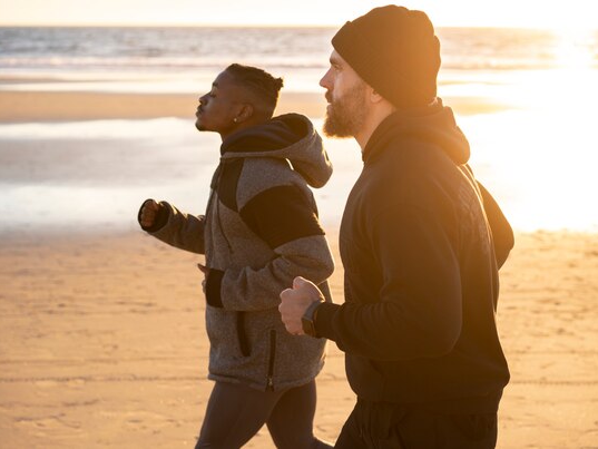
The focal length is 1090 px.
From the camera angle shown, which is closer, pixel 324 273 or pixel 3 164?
pixel 324 273

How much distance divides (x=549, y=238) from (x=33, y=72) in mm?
36017

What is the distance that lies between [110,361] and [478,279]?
14.7 ft

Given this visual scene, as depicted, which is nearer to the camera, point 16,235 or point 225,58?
point 16,235

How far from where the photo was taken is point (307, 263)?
370 cm

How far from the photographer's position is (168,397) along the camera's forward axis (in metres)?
6.24

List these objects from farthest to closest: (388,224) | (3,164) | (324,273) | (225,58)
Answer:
(225,58)
(3,164)
(324,273)
(388,224)

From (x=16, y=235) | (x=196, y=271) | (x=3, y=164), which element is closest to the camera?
(x=196, y=271)

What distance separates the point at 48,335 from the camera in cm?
743

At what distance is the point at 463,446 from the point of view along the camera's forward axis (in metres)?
2.79

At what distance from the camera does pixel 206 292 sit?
382 centimetres

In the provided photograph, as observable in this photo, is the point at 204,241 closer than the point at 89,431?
Yes

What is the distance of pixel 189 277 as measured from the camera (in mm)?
8939

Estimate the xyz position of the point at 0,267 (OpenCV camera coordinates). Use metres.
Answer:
(-2.60, 0.38, 9.49)

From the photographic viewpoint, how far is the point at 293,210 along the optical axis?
12.2 ft

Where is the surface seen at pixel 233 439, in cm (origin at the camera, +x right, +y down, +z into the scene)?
(-23, 74, 376)

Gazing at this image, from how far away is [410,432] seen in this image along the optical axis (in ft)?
9.16

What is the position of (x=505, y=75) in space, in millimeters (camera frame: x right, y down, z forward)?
(7948, -5757, 41862)

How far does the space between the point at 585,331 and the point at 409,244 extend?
5263 millimetres

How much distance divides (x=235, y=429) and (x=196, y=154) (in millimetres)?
13201

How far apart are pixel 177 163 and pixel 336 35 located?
13066 mm

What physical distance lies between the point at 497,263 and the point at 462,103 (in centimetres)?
2484

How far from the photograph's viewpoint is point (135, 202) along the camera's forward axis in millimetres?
12769
